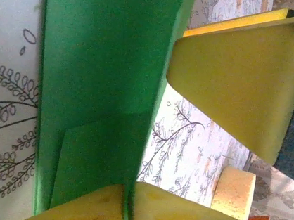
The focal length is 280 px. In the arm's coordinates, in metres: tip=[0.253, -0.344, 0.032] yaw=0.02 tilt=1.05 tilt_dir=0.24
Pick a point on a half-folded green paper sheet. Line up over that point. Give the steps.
Half-folded green paper sheet: at (107, 32)
Going straight down, the gripper lands at: (106, 188)
Offset right in the image ≈ 0.008 m
Offset up in the image ≈ 0.054 m
Image right, in the arm's axes = (cos(yaw), sin(yaw)) = (cos(0.02), sin(0.02)) = (1.000, 0.020)
Image up, in the arm's axes = (-sin(yaw), cos(yaw)) = (-0.020, 1.000)
Move = offset right × image right + offset up × image up = 0.008 × (1.000, 0.020) + 0.054 × (-0.020, 1.000) = (0.007, 0.054) m
Target = tip + move = (0.253, -0.344) + (0.007, 0.054) = (0.260, -0.290) m
Length of the move = √(0.007² + 0.054²) = 0.054 m
Already lined up (within 0.02 m)? 0.054 ≥ 0.02, so no
